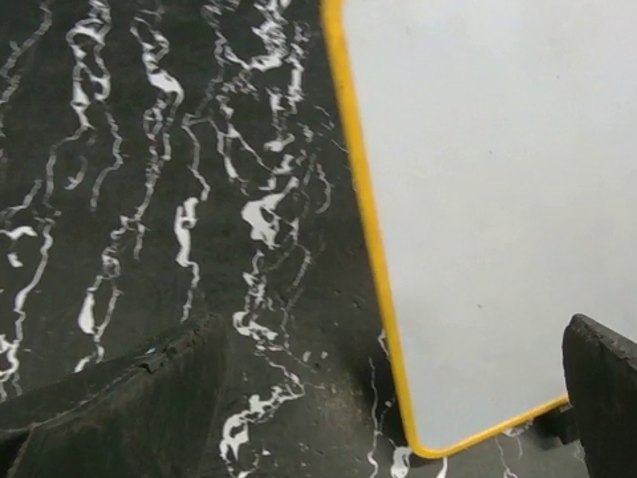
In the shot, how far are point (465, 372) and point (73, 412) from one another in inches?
9.70

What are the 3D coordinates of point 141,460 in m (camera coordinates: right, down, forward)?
(-0.031, 0.039, 0.105)

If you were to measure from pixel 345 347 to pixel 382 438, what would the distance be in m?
0.064

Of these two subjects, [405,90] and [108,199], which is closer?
[405,90]

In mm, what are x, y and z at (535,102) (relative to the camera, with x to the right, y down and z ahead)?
(92, -58, 234)

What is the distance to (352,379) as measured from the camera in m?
0.378

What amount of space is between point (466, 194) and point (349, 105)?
69 mm

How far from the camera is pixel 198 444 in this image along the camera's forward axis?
0.435 feet

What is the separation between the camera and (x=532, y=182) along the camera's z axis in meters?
0.253

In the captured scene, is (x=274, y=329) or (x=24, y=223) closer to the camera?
(x=274, y=329)

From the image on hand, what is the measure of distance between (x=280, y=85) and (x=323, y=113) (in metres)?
0.042

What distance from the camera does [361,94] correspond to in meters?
0.213

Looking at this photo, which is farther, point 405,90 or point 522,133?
point 522,133

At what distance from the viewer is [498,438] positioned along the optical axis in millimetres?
360

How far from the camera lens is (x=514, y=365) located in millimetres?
311

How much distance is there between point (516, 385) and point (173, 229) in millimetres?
255

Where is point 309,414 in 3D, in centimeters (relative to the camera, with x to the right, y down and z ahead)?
(-0.5, 11.3, 36.9)

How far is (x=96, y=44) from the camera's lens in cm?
48.2

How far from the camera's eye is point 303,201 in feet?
1.404

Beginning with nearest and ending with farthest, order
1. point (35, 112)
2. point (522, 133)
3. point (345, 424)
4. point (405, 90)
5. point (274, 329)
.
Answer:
point (405, 90), point (522, 133), point (345, 424), point (274, 329), point (35, 112)

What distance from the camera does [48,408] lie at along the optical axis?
0.300ft

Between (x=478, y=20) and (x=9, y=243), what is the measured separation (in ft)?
1.139

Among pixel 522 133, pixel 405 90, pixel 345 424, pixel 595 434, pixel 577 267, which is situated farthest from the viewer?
pixel 345 424
